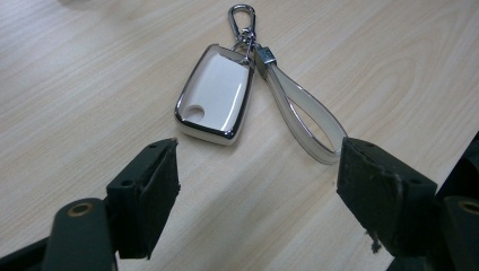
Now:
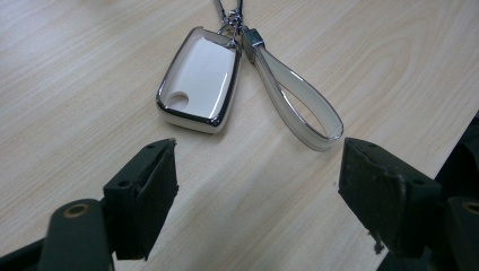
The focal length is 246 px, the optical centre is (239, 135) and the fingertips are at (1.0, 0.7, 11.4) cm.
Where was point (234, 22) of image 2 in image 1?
[248, 39]
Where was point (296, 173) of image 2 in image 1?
[304, 184]
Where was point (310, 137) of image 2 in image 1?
[317, 150]
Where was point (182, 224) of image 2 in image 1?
[197, 230]
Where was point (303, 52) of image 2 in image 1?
[312, 69]
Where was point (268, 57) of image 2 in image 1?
[279, 73]
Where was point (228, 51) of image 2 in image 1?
[242, 67]
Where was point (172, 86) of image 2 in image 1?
[189, 99]
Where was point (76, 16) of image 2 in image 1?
[99, 30]
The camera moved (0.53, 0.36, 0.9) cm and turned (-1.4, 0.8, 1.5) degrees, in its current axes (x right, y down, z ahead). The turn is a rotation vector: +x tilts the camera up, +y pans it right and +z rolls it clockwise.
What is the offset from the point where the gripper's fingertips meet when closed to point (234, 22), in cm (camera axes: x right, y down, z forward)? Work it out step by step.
Match in image 1: (248, 39)
Lens distortion: small
Corrected for the turn = (248, 39) rotated by (1.4, -0.8, -1.5) degrees = (242, 32)
Shift in y = 32 − 22 = 10 px
Pixels from centre = 32 − 135 = -103 px
Depth = (focal length × move down − pixels from centre × move ahead) ÷ shift = (246 × 0.36 − (-103) × 0.9) ÷ 10 = (88.56 − (-92.7)) ÷ 10 = 181.26 ÷ 10 = 18.1 cm
Right of the camera = (x − centre x) × depth ÷ focal length = (234 − 239) × 18.1 ÷ 246 = -0.4 cm
Down from the camera = (y − centre y) × depth ÷ focal length = (22 − 135) × 18.1 ÷ 246 = -8.3 cm
From the fingertips = (right, down, depth) − fingertips = (-0.4, -8.3, 18.1) − (1.0, 0.7, 11.4) = (-1.4, -9.0, 6.7) cm
Between the fingers? no
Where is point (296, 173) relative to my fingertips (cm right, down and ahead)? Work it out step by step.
Match in image 1: (304, 184)
Lens distortion: small
Corrected for the turn = (304, 184) rotated by (1.4, -0.8, -1.5) degrees = (301, 176)
Shift in x = 301 − 296 = 5 px, too small to triangulate
Estimated depth ≈ 13.7 cm
Right of the camera = (x − centre x) × depth ÷ focal length = (296 − 239) × 13.7 ÷ 246 = 3.2 cm
Down from the camera = (y − centre y) × depth ÷ focal length = (173 − 135) × 13.7 ÷ 246 = 2.1 cm
From the fingertips = (right, down, depth) − fingertips = (3.2, 2.1, 13.7) − (1.0, 0.7, 11.4) = (2.2, 1.4, 2.3) cm
Between the fingers? no
